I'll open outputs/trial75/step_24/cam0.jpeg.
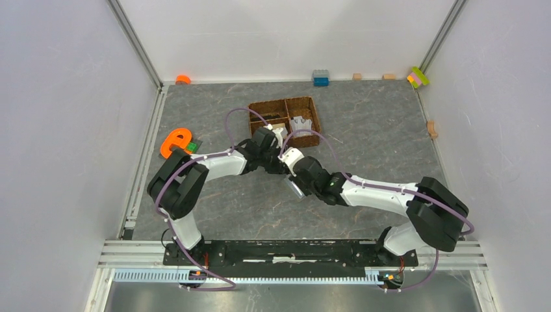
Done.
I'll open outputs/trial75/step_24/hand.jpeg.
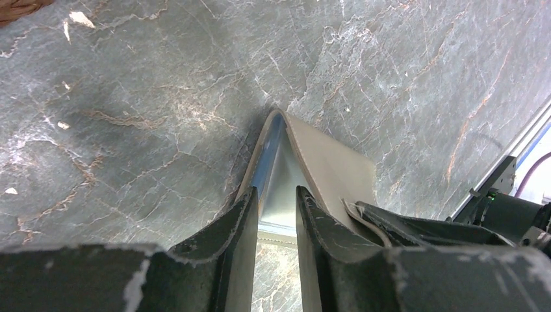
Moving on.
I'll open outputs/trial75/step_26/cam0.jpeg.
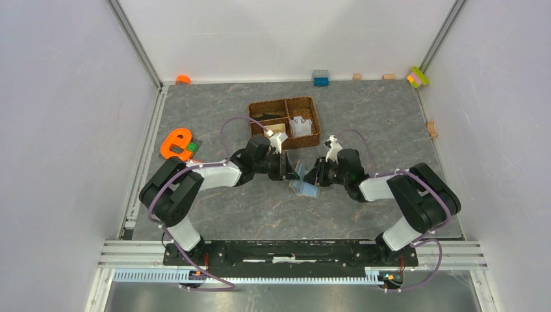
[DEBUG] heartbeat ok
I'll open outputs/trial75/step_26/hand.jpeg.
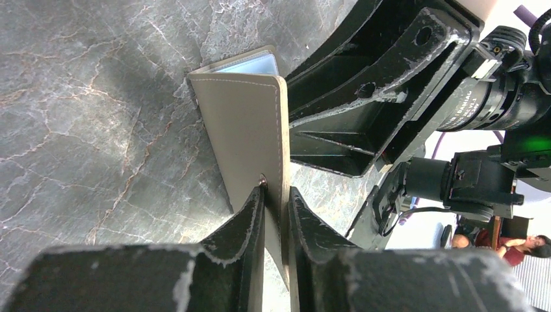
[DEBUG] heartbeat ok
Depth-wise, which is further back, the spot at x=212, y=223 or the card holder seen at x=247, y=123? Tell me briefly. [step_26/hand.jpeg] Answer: The spot at x=212, y=223 is deeper.
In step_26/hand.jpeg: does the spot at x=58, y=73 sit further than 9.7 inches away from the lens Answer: No
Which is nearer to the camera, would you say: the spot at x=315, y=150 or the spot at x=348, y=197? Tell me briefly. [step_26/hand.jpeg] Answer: Looks like the spot at x=315, y=150.
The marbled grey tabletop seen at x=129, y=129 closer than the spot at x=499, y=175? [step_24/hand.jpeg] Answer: Yes
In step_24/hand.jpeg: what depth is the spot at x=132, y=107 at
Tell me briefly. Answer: Somewhere near 4.9 inches.
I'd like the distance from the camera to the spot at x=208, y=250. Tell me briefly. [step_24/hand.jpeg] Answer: That's 2.8 inches.
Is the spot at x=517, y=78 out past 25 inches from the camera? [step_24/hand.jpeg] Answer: No
